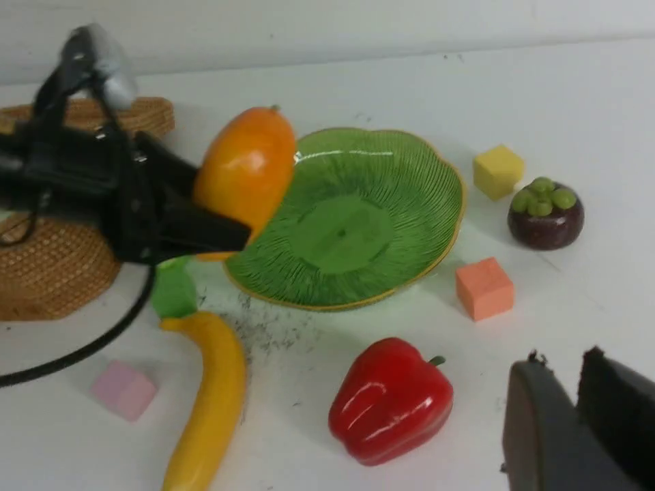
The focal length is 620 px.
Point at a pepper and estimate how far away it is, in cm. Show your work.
Location: (391, 401)
Edge pixels: (345, 447), (429, 362)
Span in pixels = √((429 − 345)² + (447 − 362)²) = 120 px
Physical span ≈ 8.4 cm
Depth = focal length × physical span / span in pixels = 620 × 8.4 / 120 = 43.4 cm
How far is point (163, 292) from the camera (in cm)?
58.6
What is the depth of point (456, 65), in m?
0.797
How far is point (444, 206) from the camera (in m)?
0.598
